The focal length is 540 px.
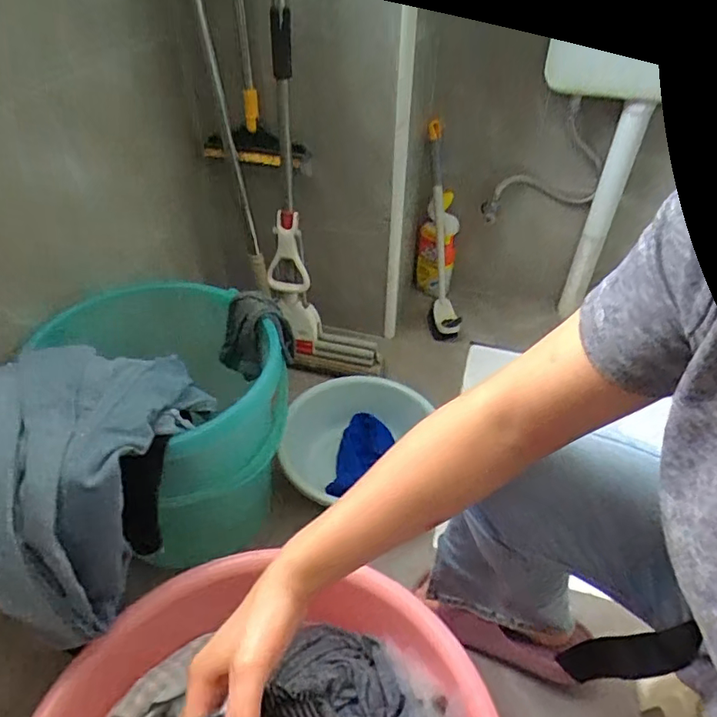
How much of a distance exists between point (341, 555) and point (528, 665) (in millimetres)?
529

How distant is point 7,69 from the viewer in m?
0.596

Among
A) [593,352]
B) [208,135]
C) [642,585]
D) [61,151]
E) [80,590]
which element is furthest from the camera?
[208,135]

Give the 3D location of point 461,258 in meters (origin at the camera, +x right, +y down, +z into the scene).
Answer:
(0.266, -0.258, 1.392)

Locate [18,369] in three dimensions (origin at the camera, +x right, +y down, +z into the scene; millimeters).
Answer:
(-362, 12, 575)

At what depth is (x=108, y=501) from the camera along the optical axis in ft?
1.756

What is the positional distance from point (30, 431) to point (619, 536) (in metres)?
0.548

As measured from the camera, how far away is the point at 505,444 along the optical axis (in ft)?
1.208

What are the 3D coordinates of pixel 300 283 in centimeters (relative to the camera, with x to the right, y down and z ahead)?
(-12.1, -15.6, 112.9)

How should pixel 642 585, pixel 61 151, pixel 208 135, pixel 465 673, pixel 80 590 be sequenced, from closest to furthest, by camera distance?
pixel 642 585
pixel 80 590
pixel 465 673
pixel 61 151
pixel 208 135

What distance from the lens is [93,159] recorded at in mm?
892

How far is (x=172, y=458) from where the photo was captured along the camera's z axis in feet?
2.029

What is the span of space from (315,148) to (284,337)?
45.6 cm

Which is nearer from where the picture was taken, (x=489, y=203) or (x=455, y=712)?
(x=455, y=712)

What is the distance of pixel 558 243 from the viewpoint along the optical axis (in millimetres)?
1380

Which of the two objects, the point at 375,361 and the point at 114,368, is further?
the point at 375,361

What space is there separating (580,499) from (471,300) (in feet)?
3.277

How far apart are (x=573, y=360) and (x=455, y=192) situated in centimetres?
109.6

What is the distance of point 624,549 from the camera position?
46.3 cm

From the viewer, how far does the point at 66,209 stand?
105.3 centimetres

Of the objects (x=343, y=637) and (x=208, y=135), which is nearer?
(x=343, y=637)

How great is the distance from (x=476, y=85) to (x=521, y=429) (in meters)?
1.067

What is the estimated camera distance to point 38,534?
19.71 inches
